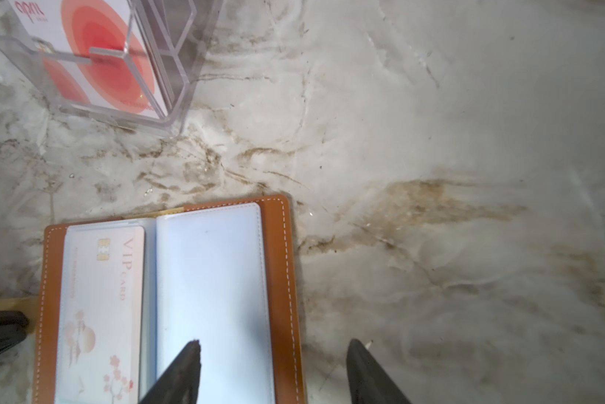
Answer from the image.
In the approach direction, what's the distance between the fingertips and the pale pink VIP credit card at (103, 255) in m? Number only. Answer: 0.056
For alignment with the pale pink VIP credit card at (103, 255), what lateral step should the arm take in m? Number only. Positive means right. Answer: -0.097
